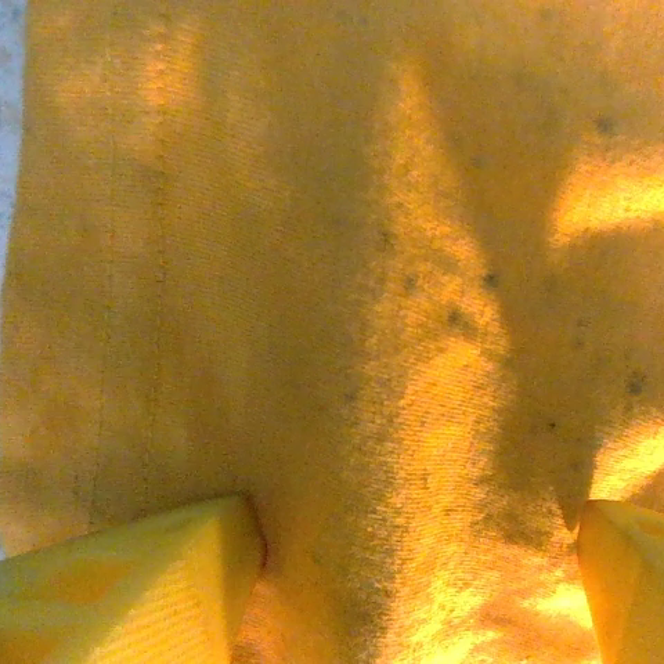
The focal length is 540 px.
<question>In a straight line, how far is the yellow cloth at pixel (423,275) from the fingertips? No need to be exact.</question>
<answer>Roughly 4 cm.</answer>
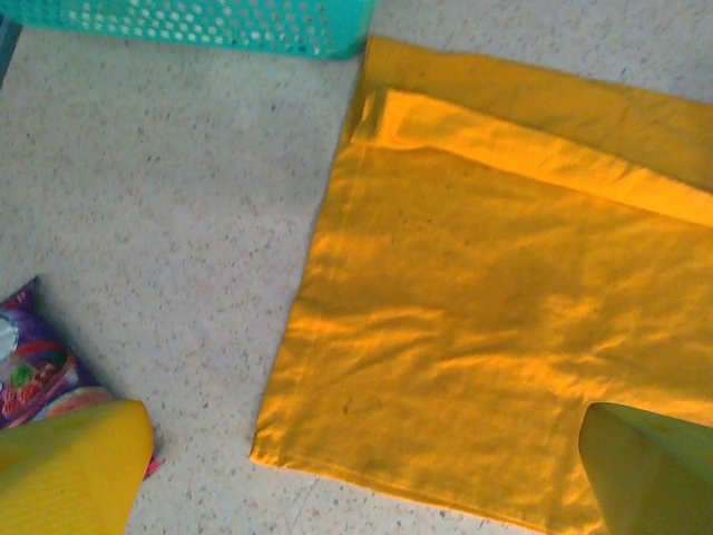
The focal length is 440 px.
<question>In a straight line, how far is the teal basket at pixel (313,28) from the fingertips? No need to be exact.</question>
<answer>Roughly 28 cm.</answer>
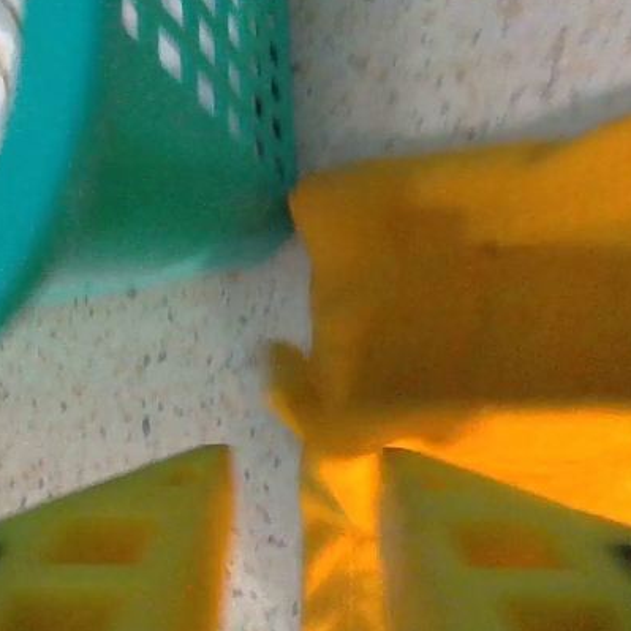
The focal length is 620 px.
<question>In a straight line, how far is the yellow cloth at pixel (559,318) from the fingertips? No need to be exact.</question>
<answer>Roughly 6 cm.</answer>
